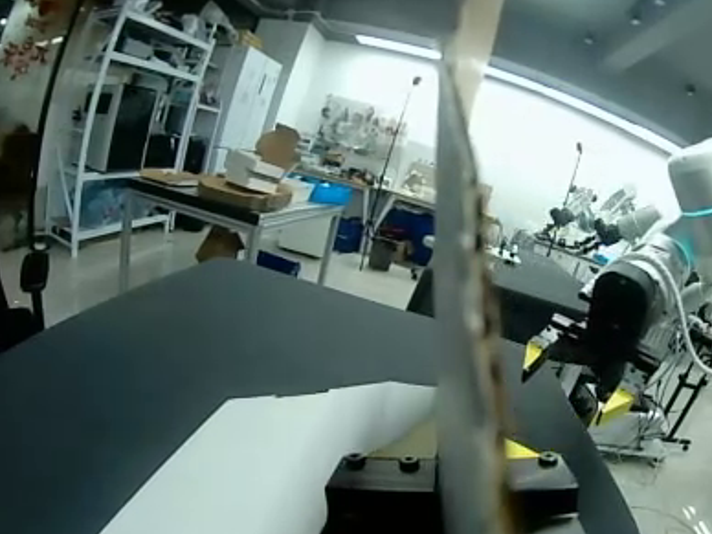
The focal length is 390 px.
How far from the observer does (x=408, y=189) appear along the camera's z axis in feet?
14.37

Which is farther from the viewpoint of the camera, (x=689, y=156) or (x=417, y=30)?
(x=417, y=30)

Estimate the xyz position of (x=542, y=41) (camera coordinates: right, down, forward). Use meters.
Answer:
(1.966, -2.678, 3.531)

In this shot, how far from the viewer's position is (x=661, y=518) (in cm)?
97.8

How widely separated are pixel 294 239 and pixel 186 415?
3407 millimetres

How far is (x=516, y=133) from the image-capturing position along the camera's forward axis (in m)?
4.24

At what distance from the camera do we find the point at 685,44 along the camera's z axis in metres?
2.25

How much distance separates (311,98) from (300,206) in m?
3.56

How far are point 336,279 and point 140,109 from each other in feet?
7.02

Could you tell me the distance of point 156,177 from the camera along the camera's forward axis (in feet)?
4.99

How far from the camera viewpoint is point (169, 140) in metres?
2.92

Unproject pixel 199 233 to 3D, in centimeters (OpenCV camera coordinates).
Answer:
(-150.5, -31.6, 345.1)

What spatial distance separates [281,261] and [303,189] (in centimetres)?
66.5

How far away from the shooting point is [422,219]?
4044 millimetres

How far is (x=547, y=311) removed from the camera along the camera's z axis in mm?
1074

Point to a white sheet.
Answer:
(270, 501)

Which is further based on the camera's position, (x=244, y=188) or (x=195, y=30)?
(x=195, y=30)

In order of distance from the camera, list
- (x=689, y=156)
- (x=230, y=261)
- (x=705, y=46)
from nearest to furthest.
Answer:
(x=689, y=156) < (x=230, y=261) < (x=705, y=46)
